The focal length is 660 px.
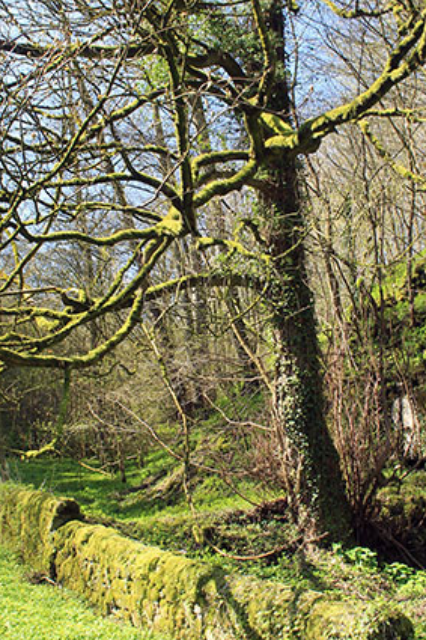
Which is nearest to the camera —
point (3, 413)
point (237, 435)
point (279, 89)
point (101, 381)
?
point (279, 89)

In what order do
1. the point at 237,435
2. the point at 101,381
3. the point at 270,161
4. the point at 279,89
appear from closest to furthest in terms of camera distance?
the point at 270,161
the point at 279,89
the point at 237,435
the point at 101,381

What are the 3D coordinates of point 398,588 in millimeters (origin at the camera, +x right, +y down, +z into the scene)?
(1792, 2596, 6432)

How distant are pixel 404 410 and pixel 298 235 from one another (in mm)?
4268

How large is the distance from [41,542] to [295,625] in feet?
17.3

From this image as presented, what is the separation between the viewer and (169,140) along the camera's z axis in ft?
41.3

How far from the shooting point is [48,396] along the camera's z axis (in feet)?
68.9

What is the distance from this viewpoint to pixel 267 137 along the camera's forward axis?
25.8 ft

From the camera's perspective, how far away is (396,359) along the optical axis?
857cm

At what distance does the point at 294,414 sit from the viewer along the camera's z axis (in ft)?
26.2

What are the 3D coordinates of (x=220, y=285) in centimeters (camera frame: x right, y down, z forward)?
(9, -42, 801)

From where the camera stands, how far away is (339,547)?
7.20 meters

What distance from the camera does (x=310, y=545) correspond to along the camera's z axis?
7.85 m

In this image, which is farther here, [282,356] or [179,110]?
[282,356]

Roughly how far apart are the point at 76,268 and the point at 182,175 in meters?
11.7

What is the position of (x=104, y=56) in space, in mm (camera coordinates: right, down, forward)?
(-1008, -2449, 6042)

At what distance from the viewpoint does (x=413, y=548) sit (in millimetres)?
7921

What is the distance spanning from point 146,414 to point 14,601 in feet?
23.8

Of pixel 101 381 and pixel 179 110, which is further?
pixel 101 381

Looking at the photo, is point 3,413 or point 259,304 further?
point 3,413

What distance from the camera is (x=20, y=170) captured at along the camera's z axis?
4557mm

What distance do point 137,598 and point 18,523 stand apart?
14.4 ft

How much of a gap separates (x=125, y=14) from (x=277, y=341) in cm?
453
